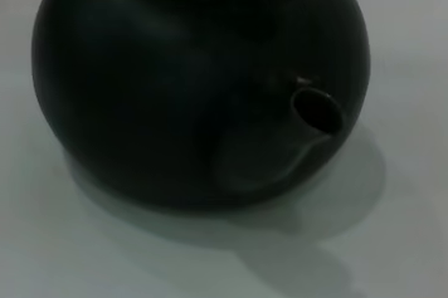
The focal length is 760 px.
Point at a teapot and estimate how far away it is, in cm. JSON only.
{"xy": [196, 71], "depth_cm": 25.0}
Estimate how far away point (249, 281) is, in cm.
27.9
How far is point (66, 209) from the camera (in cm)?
30.1
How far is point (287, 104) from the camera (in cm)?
20.9
